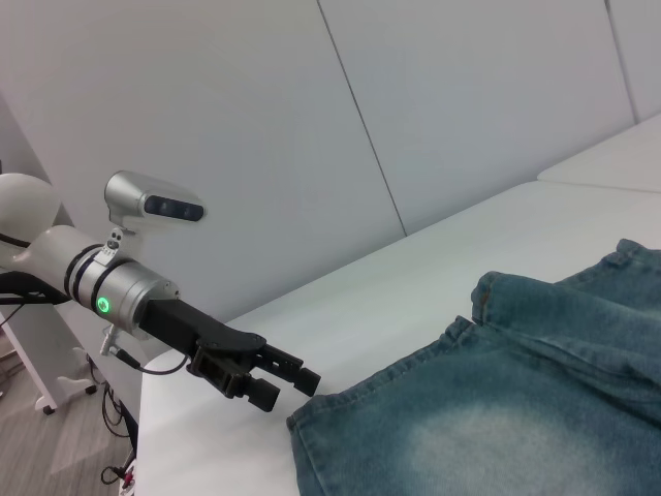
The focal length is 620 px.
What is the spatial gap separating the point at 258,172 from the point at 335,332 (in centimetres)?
27.8

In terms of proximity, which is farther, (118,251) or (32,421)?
(32,421)

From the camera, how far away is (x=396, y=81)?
0.85 metres

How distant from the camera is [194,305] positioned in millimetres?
861

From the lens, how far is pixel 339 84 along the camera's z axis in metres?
0.84

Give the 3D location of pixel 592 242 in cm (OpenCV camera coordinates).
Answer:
(25.3, -0.8, 62.3)

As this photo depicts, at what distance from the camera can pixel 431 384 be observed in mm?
480

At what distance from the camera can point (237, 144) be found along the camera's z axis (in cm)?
82.1

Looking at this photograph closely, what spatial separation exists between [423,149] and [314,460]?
546 mm

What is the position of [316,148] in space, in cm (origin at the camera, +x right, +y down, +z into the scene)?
(-2.7, -13.8, 84.9)

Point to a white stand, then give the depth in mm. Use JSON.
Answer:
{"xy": [61, 388], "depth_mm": 2806}

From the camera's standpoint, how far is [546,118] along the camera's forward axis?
3.010 ft

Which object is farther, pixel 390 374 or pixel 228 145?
pixel 228 145

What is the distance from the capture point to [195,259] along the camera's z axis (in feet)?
2.77

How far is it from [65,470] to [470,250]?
1970 millimetres

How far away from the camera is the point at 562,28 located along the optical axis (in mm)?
890

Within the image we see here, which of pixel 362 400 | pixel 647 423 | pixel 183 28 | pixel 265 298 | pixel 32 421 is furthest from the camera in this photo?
pixel 32 421

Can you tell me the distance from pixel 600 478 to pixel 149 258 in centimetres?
64.2
